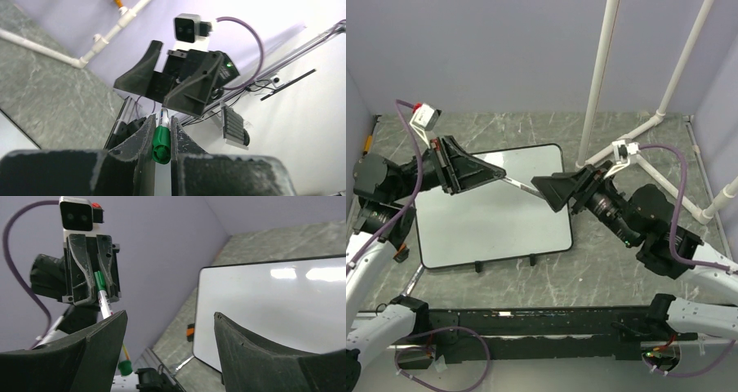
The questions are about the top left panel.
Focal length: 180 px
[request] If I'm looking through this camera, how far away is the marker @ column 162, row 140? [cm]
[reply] approximately 11 cm
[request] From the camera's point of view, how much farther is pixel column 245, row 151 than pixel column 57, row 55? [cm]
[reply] approximately 71 cm
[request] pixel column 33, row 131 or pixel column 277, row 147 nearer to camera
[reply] pixel column 33, row 131
